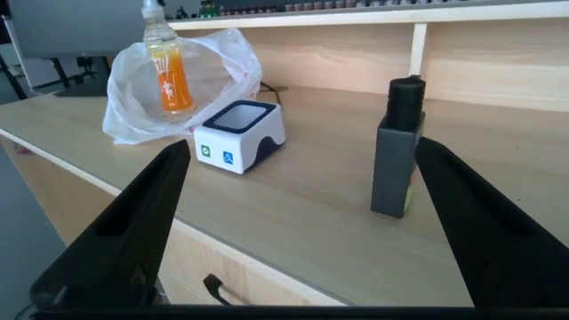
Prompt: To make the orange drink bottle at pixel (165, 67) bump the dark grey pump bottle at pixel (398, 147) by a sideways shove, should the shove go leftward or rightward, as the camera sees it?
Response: rightward

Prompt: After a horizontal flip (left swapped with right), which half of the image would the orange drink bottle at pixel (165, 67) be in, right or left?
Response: right

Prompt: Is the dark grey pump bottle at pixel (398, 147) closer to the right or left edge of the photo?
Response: right

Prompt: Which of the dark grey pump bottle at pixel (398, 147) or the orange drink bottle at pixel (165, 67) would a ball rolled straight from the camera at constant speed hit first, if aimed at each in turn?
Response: the dark grey pump bottle

